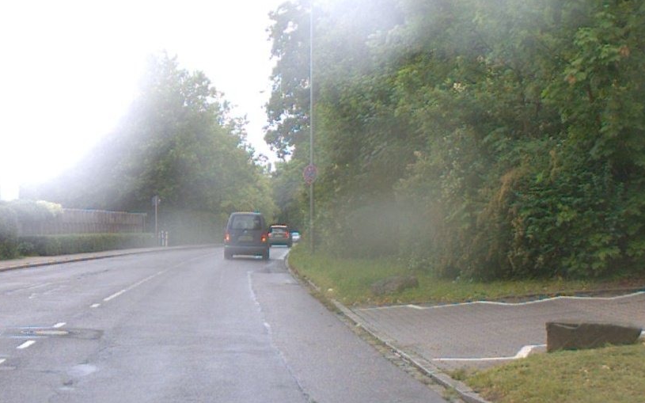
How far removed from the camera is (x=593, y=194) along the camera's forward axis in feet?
69.7

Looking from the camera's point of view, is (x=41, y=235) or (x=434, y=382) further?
(x=41, y=235)

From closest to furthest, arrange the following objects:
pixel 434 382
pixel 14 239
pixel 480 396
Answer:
1. pixel 480 396
2. pixel 434 382
3. pixel 14 239

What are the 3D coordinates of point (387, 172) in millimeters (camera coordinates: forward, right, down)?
(32857, 1643, -691)

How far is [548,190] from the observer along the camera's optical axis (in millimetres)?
21666

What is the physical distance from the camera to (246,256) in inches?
1994

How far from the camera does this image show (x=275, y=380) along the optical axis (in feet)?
41.4

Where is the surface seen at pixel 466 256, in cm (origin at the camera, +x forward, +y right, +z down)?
(2370, 263, 98)

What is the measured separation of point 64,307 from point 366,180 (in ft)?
42.0

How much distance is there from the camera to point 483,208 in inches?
922

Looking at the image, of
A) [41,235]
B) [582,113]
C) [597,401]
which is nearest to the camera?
[597,401]

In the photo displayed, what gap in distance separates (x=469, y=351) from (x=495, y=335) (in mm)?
1771

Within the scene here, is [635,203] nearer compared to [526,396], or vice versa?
[526,396]

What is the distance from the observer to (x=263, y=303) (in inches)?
932

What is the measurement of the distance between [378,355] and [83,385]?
4.41m

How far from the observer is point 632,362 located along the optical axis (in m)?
11.7

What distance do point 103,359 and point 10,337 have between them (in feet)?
7.63

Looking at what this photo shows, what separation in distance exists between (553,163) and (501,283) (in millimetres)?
2298

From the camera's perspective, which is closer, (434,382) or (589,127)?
(434,382)

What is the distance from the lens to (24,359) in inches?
530

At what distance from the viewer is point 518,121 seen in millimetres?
24883

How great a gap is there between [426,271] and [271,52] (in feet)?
147

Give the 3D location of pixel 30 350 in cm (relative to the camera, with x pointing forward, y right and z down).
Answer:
(1443, -334, 162)
